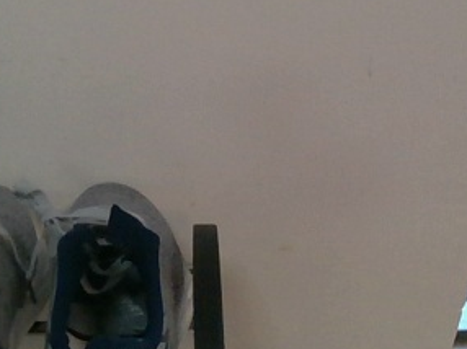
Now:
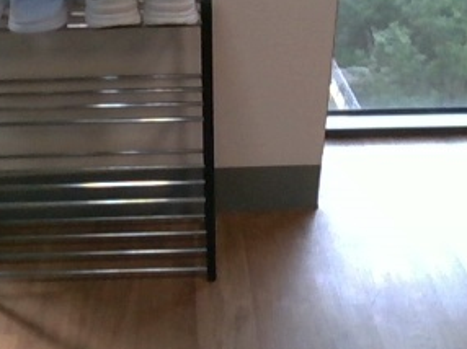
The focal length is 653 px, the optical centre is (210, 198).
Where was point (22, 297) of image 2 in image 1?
hidden
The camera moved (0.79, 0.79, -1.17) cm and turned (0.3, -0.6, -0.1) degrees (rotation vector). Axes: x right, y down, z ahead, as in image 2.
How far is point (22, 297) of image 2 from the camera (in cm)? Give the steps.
Match in image 1: hidden, so can't triangulate
Estimated depth ~ 120.9 cm
